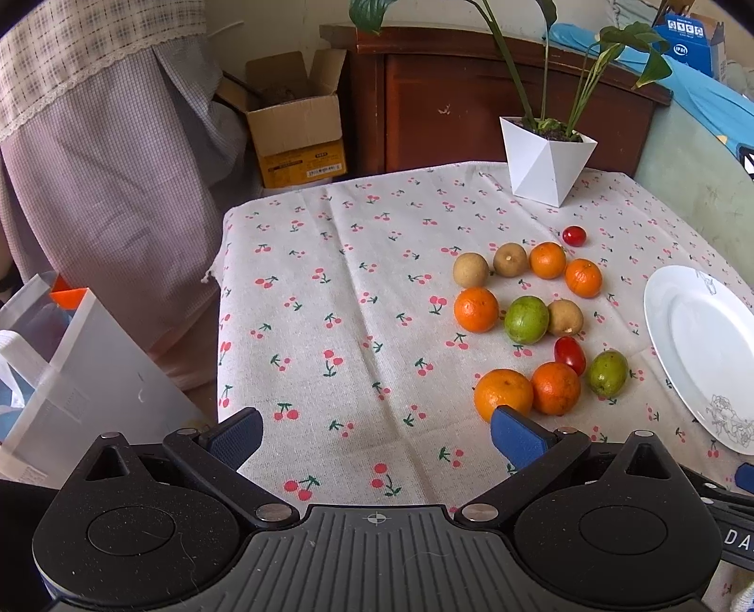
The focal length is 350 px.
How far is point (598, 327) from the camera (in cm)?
23.4
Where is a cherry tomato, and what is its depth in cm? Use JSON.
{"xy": [569, 353], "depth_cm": 20.0}
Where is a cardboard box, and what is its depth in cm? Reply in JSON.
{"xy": [297, 134], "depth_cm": 42.5}
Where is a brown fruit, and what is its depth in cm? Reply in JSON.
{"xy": [512, 262], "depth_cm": 25.5}
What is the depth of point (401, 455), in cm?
17.5
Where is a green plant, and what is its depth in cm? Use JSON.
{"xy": [590, 77], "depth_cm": 25.4}
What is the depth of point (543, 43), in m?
0.263
